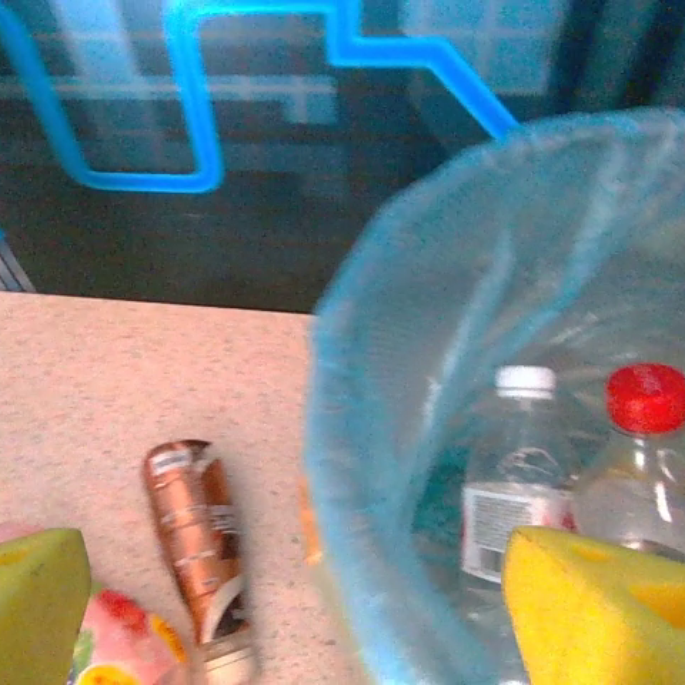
To avoid the pink-labelled bottle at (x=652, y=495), the gripper should sidestep left.
To align with the gripper, the red cap at (x=650, y=396) must be shifted in the image frame to the left.
